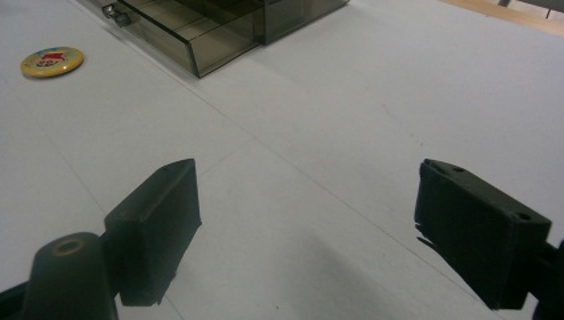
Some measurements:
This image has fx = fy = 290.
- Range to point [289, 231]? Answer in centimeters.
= 14.7
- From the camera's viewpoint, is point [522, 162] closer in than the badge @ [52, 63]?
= Yes
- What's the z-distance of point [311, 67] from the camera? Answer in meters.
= 0.237
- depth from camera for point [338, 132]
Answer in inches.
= 7.5
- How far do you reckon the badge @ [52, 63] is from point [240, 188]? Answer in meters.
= 0.192
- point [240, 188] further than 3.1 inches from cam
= Yes
